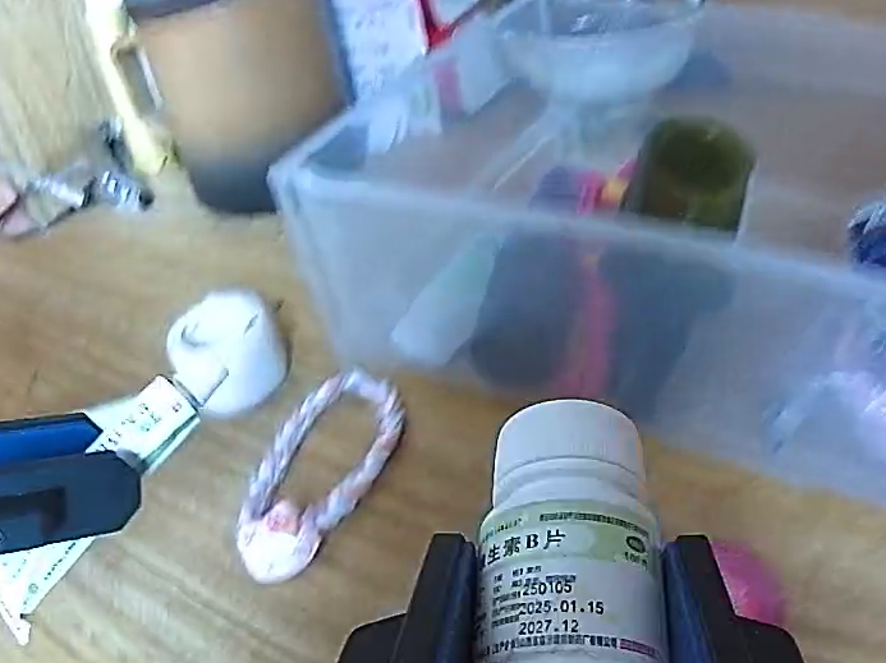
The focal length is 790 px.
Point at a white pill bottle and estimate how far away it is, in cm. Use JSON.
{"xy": [573, 652], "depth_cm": 9.9}
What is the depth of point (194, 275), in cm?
31.6
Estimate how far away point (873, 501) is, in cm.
19.7
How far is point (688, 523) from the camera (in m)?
0.20
